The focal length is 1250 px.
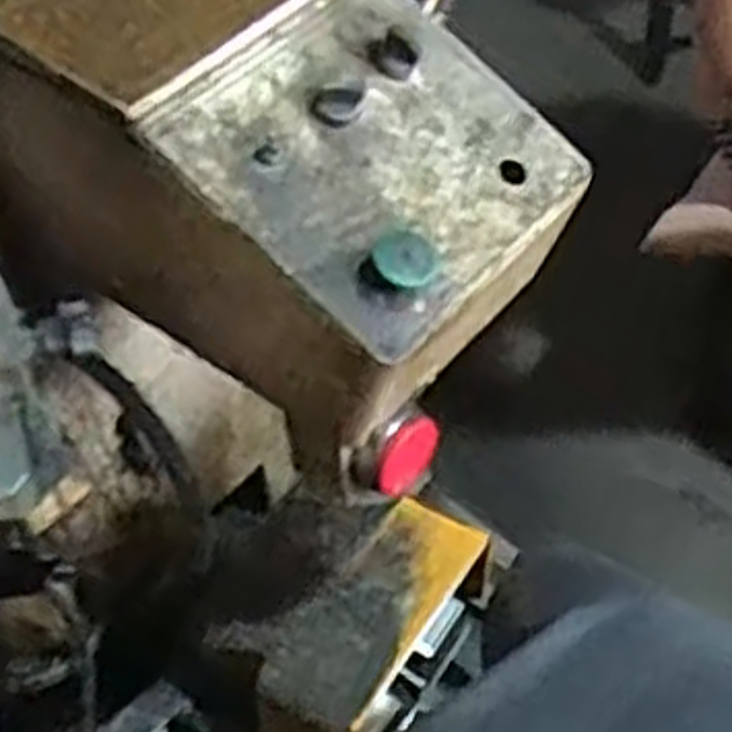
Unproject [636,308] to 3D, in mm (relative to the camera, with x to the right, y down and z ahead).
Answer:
(331, -71, 1517)

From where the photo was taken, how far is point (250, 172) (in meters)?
0.782

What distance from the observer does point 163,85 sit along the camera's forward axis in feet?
2.564

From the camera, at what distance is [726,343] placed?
1474mm

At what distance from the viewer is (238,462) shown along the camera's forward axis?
1.429 m

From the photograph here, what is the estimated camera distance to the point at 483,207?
0.818 meters

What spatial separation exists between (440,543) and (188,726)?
29.2 centimetres

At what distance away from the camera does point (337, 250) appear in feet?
2.541

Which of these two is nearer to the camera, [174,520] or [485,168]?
[485,168]

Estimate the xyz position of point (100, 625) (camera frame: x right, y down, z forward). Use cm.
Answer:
(-24.0, 23.4, 115.5)

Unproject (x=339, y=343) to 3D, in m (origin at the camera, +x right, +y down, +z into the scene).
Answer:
(-0.016, -0.014, 0.777)

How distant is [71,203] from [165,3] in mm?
175

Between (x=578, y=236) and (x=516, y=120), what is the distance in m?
0.646

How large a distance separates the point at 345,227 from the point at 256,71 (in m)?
0.119

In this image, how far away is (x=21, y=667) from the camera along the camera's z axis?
3.658 ft

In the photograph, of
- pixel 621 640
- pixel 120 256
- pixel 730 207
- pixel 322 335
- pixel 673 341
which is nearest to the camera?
pixel 621 640

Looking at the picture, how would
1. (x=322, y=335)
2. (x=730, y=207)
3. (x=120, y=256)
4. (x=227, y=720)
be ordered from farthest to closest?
(x=730, y=207) → (x=227, y=720) → (x=120, y=256) → (x=322, y=335)

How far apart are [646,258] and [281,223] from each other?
780 millimetres

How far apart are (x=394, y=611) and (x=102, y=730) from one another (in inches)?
11.85

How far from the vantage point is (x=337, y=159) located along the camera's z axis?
80.4 cm

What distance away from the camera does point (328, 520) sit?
3.728 feet

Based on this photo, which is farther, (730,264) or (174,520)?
(730,264)

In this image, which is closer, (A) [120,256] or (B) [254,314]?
(B) [254,314]
